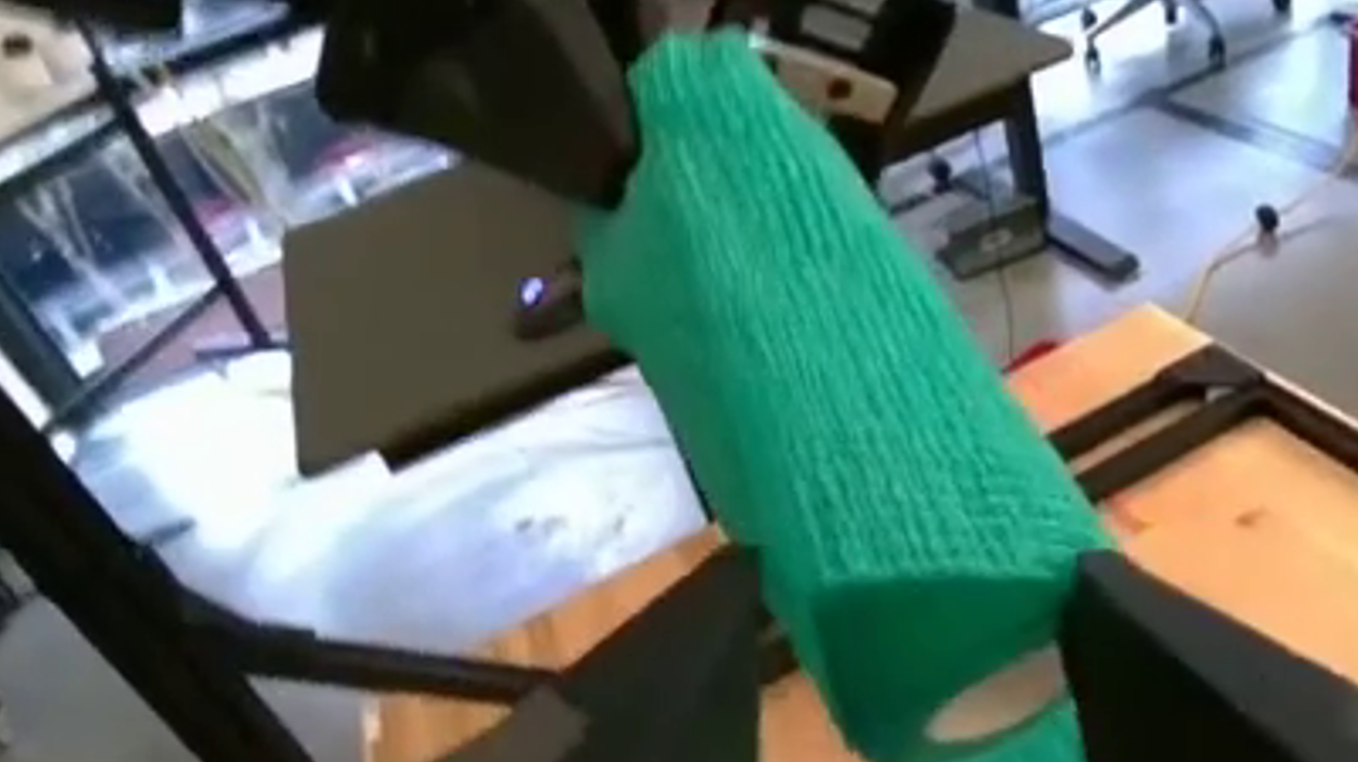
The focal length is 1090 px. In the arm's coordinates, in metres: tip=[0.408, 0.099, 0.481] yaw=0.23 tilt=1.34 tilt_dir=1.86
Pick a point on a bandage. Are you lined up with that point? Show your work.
Bandage: pixel (851, 482)
Spot straight below the gripper: (924, 586)
Gap right in the image ≈ -0.005 m
Gap up in the image ≈ 0.009 m
Image right, in the arm's axes = (cos(yaw), sin(yaw)) = (cos(0.23), sin(0.23)) = (0.974, 0.228)
Image up, in the arm's axes = (-sin(yaw), cos(yaw)) = (-0.228, 0.974)
Move = gap right × image right + gap up × image up = -0.005 × (0.974, 0.228) + 0.009 × (-0.228, 0.974) = (-0.007, 0.008) m
Target = tip + move = (0.408, 0.099) + (-0.007, 0.008) = (0.401, 0.107) m
Length of the move = √((-0.007)² + 0.008²) = 0.011 m
Lined up (within 0.02 m)? 0.011 < 0.02, so yes
